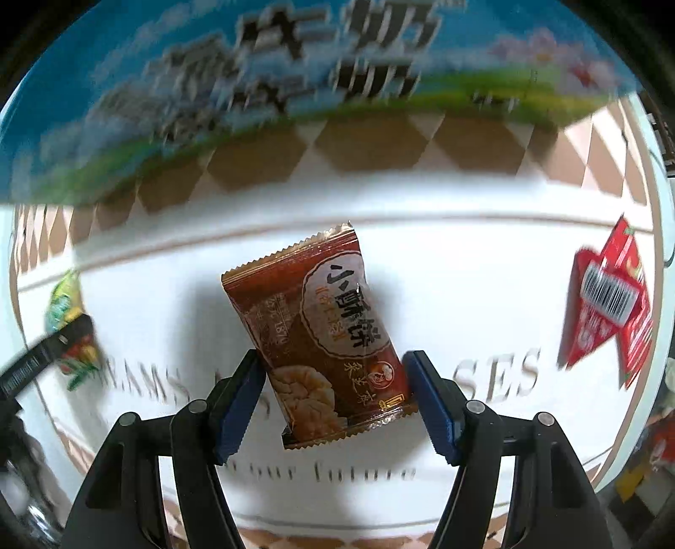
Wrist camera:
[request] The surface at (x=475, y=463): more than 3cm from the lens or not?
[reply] yes
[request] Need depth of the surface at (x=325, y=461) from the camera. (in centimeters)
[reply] about 14.2cm
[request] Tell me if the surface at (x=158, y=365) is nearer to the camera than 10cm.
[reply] no
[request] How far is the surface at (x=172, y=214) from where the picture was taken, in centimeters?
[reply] about 13.0cm
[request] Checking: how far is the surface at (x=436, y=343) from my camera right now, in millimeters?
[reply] about 125mm
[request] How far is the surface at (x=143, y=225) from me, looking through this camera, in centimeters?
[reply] about 13.4cm
